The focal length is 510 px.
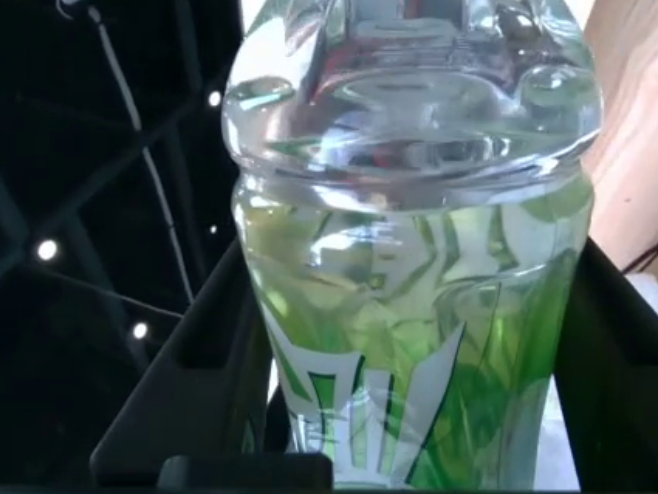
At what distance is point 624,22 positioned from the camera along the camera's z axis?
0.378 m

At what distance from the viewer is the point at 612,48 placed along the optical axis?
15.57 inches

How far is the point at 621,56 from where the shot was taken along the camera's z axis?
396mm

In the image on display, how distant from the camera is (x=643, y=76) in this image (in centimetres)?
40.0

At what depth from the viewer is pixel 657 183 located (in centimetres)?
46.0

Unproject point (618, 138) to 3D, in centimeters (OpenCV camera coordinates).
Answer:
(27.1, -10.1, 44.7)

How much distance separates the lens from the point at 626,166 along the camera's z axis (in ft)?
1.518

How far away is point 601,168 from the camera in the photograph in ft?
1.550

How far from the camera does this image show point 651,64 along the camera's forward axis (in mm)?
391

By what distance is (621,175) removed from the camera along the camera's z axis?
0.472 m
